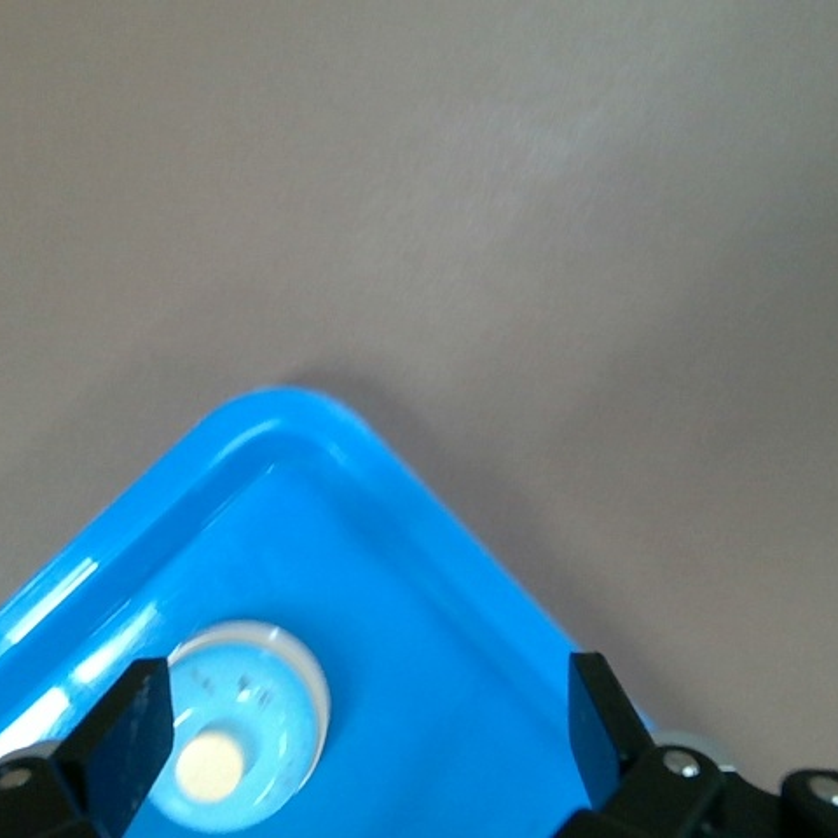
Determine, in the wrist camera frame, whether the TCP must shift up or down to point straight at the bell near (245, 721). down
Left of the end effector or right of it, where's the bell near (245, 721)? left
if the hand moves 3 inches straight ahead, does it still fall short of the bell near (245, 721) no
